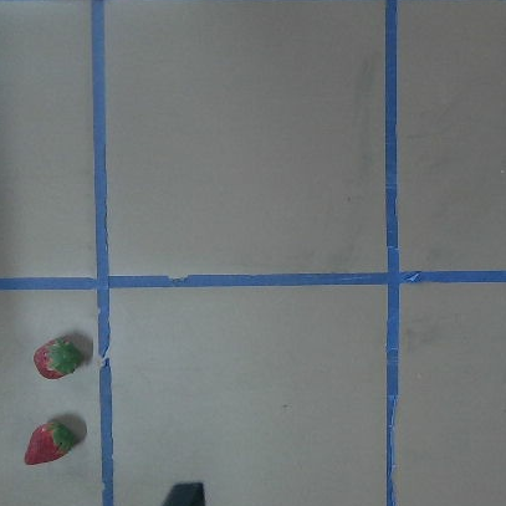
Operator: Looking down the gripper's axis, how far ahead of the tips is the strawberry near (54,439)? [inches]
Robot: 11.8
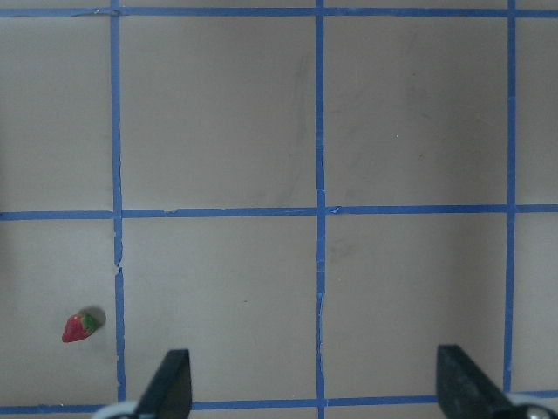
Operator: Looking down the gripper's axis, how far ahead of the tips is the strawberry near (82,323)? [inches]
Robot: 11.6
